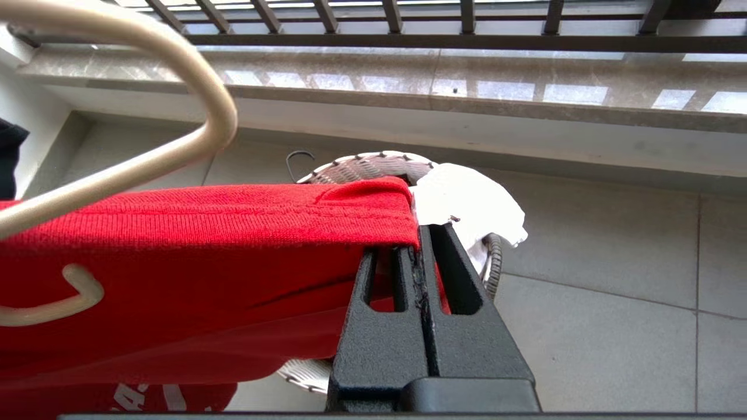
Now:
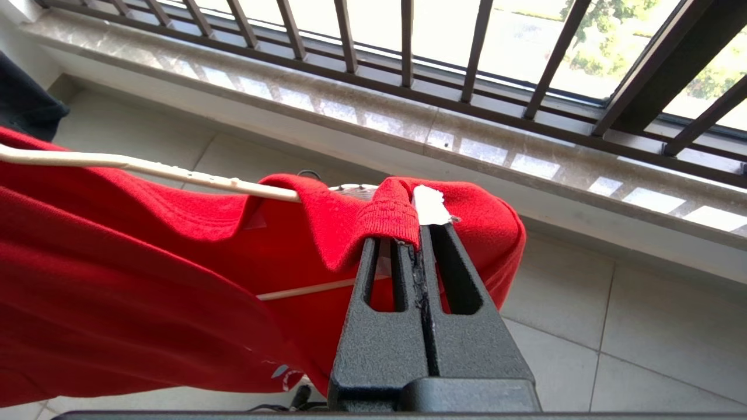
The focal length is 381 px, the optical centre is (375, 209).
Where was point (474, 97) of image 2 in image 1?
[477, 24]
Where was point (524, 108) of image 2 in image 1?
[543, 23]
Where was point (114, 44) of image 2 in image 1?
[99, 65]
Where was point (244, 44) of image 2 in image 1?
[216, 31]
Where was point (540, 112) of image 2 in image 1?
[565, 23]
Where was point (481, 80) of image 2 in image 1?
[482, 3]
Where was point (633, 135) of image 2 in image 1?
[700, 20]
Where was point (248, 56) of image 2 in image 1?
[226, 44]
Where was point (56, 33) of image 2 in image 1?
[47, 69]
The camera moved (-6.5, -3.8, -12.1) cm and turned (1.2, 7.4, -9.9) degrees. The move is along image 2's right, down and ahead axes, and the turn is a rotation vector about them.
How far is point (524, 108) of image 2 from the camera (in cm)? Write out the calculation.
Match in image 1: (543, 23)
Lens distortion: small
Without the rotation = (543, 23) rotated by (-1.2, -7.4, 9.9) degrees = (513, 67)
Shift in y = 67 - 108 = -41 px
Pixels from centre = 67 - 209 = -142 px
Depth = (focal length × move down - pixels from centre × move ahead) / shift = (381 × (-3.8) - (-142) × (-12.1)) / (-41) = (-1447.8 - 1718.2) / (-41) = -3166 / (-41) = 77.2 cm
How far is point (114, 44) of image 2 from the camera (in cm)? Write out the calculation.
Match in image 1: (99, 65)
Lens distortion: small
Without the rotation = (99, 65) rotated by (-1.2, -7.4, 9.9) degrees = (52, 5)
Shift in x = 52 - 114 = -62 px
Pixels from centre = 52 - 375 = -323 px
Depth = (focal length × move right - pixels from centre × move ahead) / shift = (381 × (-6.5) - (-323) × (-12.1)) / (-62) = (-2476.5 - 3908.3) / (-62) = -6384.8 / (-62) = 103.0 cm
